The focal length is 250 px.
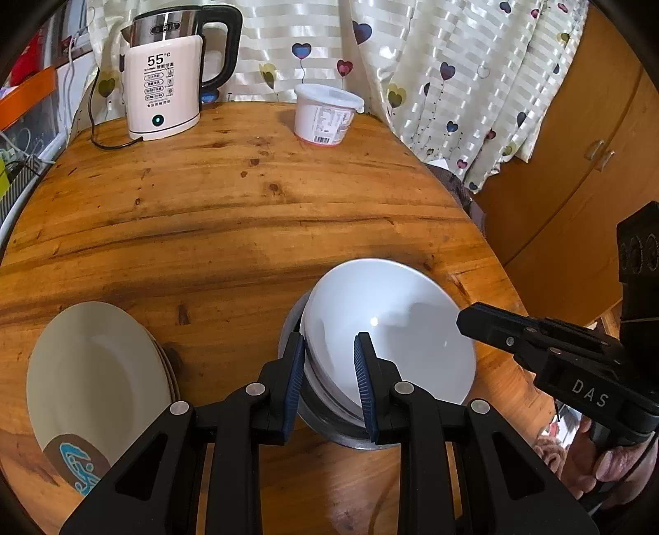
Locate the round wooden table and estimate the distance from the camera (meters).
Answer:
(231, 214), 0.254 meters

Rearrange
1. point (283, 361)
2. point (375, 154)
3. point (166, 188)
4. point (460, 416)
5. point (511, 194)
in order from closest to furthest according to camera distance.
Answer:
point (460, 416) < point (283, 361) < point (166, 188) < point (375, 154) < point (511, 194)

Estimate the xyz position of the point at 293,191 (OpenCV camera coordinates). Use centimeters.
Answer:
(-4.2, -10.4, 29.9)

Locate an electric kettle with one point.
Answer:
[165, 82]

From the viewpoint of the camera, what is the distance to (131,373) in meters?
0.121

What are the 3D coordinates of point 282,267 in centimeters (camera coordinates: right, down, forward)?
(-4.2, -0.8, 23.4)

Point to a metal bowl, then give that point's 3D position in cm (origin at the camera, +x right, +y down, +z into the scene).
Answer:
[342, 432], at (0.9, 9.1, 12.7)

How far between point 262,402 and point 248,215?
0.224m

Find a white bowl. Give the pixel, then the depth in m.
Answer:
(391, 325), 0.173 m

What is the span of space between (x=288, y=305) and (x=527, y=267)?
995 mm

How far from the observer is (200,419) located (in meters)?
0.065

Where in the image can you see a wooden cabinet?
(577,185)

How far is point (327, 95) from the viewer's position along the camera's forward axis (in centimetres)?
33.1

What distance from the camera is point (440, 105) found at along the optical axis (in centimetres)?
64.9

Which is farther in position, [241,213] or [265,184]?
[265,184]

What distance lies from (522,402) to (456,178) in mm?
731

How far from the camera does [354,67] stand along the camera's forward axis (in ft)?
1.592

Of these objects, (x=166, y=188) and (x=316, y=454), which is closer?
(x=316, y=454)

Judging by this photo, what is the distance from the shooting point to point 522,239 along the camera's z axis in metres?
0.772

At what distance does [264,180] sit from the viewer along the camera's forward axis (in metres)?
0.298

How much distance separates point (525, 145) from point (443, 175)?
16.04 inches

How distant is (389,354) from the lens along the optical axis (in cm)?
16.3

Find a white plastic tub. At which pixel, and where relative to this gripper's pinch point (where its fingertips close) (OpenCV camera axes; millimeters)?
[325, 115], offset (-2, -282, 205)
